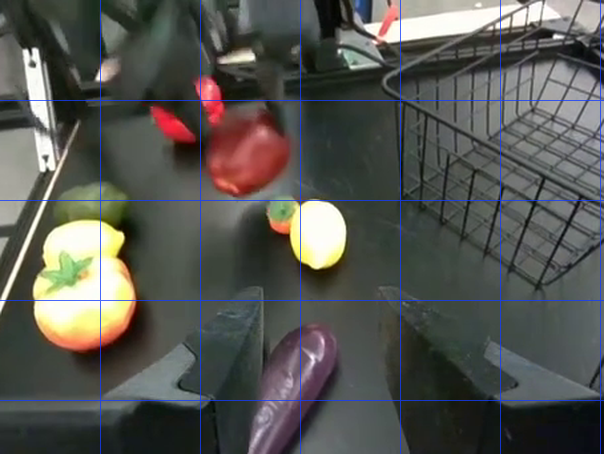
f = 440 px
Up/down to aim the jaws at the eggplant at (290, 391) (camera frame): down
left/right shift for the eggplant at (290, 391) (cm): 1.0 left
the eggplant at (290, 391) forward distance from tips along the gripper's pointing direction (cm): 13.7
